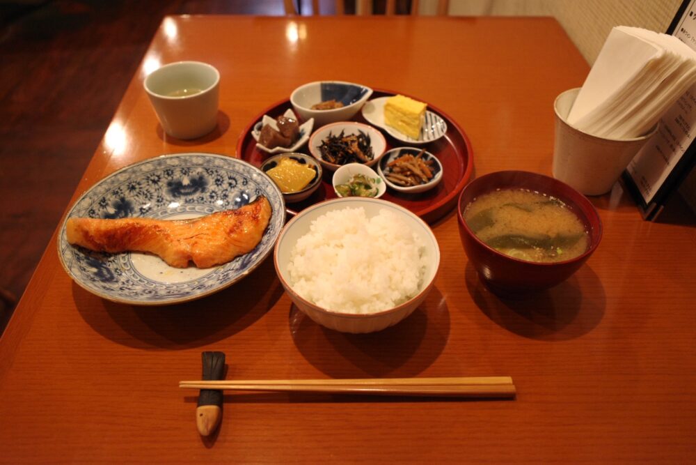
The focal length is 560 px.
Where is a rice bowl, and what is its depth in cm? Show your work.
Location: (356, 263)
Endpoints: (274, 261), (438, 264)
Span in the image = sqrt((438 - 274)^2 + (264 - 261)^2) = 164 px
Actual span: about 11.7 cm
Depth = focal length * actual span / span in the image = 560 * 11.7 / 164 = 40.0 cm
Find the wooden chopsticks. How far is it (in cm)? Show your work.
Location: (374, 385)
Endpoints: (179, 385), (513, 387)
Span in the image = sqrt((513 - 179)^2 + (387 - 385)^2) = 334 px
Actual span: about 22.6 cm
Depth = focal length * actual span / span in the image = 560 * 22.6 / 334 = 37.9 cm
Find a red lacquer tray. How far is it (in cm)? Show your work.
Location: (415, 203)
Endpoints: (238, 146), (470, 176)
Span in the image = sqrt((470 - 238)^2 + (176 - 146)^2) = 234 px
Actual span: about 23.5 cm
Depth = focal length * actual span / span in the image = 560 * 23.5 / 234 = 56.2 cm
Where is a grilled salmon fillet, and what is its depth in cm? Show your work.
Location: (178, 235)
Endpoints: (68, 239), (263, 232)
Span in the image = sqrt((263 - 68)^2 + (239 - 232)^2) = 195 px
Actual span: about 16.0 cm
Depth = focal length * actual span / span in the image = 560 * 16.0 / 195 = 45.9 cm
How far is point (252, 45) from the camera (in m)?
0.78
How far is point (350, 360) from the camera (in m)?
0.40
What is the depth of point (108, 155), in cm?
58.5
